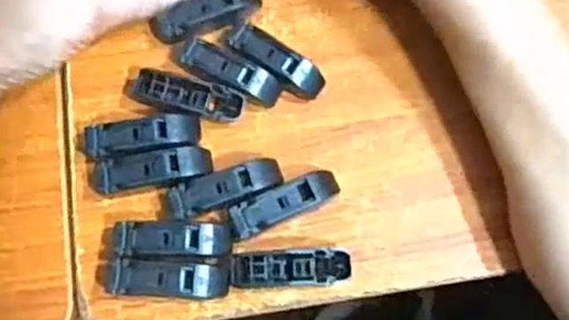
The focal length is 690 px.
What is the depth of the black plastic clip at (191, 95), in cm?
35.4
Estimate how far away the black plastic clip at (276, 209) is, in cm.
33.7
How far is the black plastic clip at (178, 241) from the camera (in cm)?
33.1
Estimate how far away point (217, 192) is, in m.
0.332
